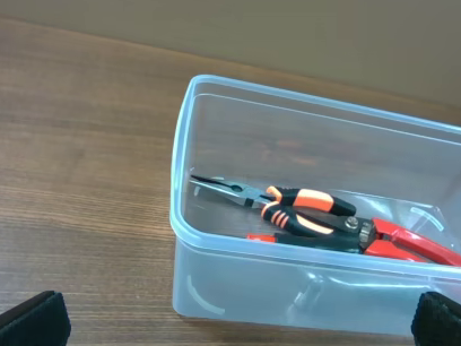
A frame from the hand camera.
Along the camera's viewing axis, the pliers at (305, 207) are 14.1 inches out.
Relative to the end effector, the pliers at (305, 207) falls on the right.
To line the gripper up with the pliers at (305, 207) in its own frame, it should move 2.4 inches right and 4.3 inches down.
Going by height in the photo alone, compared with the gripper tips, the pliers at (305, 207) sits higher.
